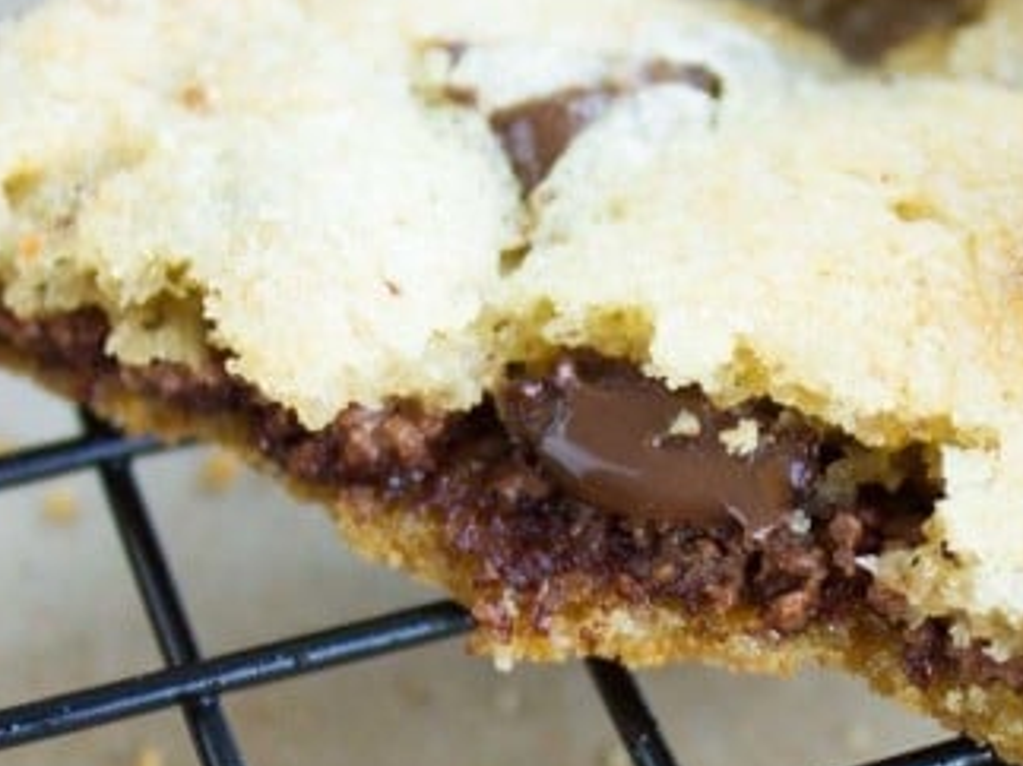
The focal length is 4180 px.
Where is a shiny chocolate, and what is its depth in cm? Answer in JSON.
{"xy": [660, 447], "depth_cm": 17.7}
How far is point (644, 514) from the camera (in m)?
0.178
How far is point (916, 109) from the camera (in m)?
0.187
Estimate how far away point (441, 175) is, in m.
0.183
